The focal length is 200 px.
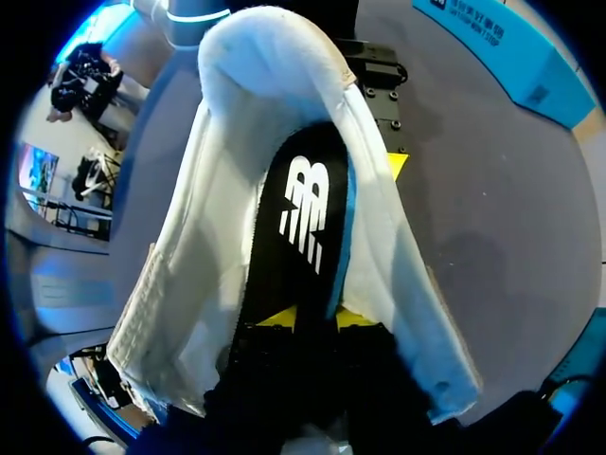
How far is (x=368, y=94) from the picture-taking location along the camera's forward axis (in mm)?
89

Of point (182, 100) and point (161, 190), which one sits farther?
point (182, 100)

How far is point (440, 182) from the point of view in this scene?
0.430ft

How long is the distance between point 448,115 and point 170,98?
1.291 feet

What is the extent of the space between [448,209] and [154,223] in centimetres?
28.5

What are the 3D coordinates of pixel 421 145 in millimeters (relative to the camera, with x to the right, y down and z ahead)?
(87, -73, 137)

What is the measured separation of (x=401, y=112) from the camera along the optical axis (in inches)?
5.64

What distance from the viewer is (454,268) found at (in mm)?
122

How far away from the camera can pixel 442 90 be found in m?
0.140

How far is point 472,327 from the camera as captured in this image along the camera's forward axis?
0.364 feet

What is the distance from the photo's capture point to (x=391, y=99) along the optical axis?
0.090 m

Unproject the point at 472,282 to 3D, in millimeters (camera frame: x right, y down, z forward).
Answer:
(123, 38, 117)

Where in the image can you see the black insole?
(309,219)

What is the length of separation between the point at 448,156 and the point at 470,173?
0.97 inches

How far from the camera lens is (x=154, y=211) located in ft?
0.566

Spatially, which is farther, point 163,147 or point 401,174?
point 163,147

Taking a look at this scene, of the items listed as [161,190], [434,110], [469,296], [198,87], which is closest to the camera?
[469,296]

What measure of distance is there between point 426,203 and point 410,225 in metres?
0.022
